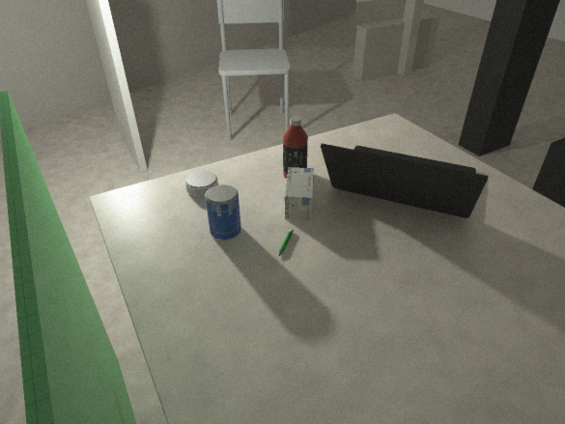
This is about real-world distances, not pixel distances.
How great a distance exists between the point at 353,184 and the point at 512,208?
40.9cm

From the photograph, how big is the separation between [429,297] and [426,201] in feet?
0.926

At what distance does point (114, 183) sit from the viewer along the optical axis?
246.9 centimetres

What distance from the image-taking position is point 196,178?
1.153m

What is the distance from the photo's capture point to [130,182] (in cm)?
247.6

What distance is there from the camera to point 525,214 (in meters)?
1.072

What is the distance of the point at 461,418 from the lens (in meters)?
0.667

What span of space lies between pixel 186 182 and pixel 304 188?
0.318 m

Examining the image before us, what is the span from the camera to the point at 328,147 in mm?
964

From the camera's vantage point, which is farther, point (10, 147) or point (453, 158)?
point (453, 158)

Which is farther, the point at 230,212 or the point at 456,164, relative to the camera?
the point at 456,164

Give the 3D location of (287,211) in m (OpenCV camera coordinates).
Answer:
(0.012, -0.002, 1.050)

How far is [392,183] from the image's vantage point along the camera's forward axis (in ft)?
3.368

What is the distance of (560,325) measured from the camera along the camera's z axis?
31.61 inches

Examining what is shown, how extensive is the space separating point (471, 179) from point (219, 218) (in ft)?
1.771

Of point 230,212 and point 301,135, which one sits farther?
point 301,135

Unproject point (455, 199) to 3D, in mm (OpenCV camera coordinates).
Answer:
(398, -29, 990)
